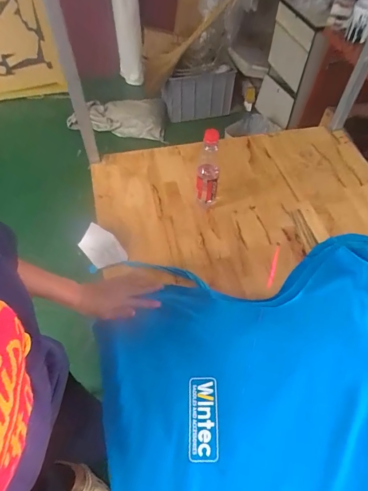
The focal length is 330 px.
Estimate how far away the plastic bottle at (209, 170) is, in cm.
77.1
